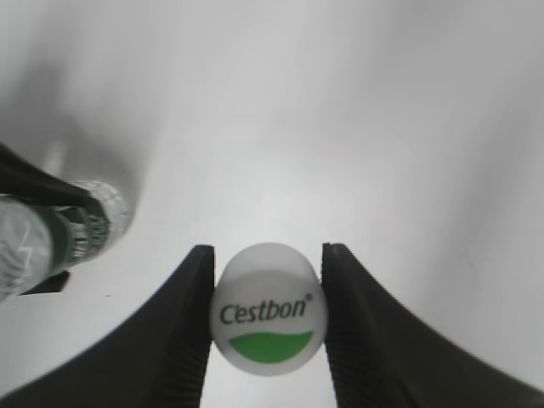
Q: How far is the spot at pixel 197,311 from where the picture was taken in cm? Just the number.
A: 9.2
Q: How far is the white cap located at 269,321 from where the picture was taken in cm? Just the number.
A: 10.2
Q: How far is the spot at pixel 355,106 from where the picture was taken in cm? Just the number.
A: 27.2
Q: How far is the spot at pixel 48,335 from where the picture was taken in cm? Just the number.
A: 33.4
